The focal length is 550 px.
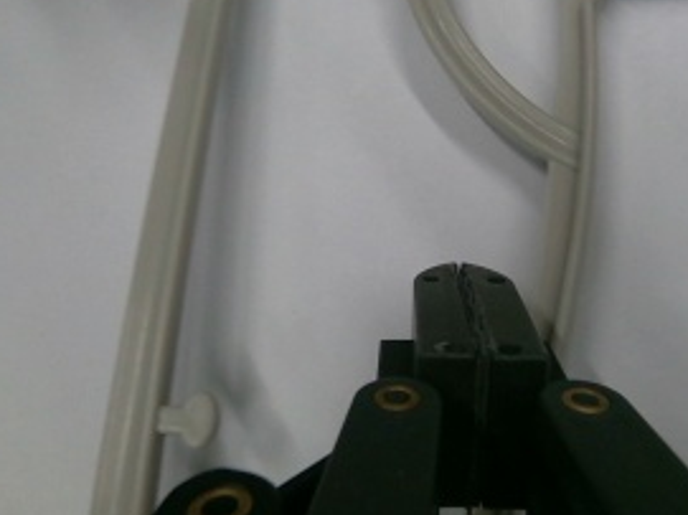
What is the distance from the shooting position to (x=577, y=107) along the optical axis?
0.424 ft

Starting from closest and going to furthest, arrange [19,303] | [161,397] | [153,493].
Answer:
[153,493], [161,397], [19,303]

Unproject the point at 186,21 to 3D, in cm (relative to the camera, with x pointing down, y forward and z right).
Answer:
(-6.7, 16.2, -4.4)

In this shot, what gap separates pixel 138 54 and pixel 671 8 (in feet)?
0.484

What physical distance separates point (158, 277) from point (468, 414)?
0.279 feet

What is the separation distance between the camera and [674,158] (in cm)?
12.3

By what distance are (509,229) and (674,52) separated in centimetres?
6.5

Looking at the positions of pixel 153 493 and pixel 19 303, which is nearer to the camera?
pixel 153 493

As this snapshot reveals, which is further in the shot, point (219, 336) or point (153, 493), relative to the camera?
point (219, 336)

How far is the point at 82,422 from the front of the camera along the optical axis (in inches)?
5.10

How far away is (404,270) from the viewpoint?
0.127m

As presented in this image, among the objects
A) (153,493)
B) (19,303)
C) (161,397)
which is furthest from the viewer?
(19,303)

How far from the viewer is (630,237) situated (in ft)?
0.389

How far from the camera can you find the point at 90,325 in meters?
0.138

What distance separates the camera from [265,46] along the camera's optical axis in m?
0.158

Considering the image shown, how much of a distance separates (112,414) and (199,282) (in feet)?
0.112

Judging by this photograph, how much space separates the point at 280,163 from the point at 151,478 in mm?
78

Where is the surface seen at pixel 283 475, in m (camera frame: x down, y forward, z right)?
(0.045, 0.116, -0.012)

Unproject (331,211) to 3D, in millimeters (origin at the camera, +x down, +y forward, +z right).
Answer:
(-11, 136, -3)

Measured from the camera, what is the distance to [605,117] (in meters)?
0.130

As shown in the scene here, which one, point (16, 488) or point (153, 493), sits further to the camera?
point (16, 488)

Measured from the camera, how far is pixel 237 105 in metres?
0.153

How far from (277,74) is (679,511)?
0.453ft
